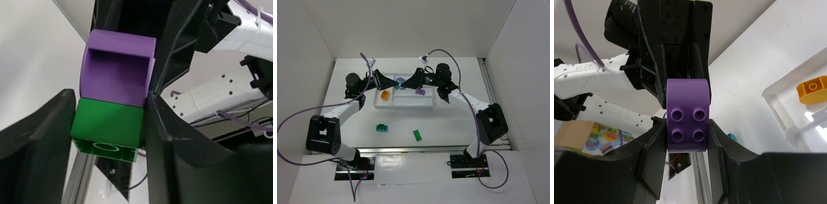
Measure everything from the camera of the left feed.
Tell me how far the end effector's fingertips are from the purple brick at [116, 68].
1.6 centimeters
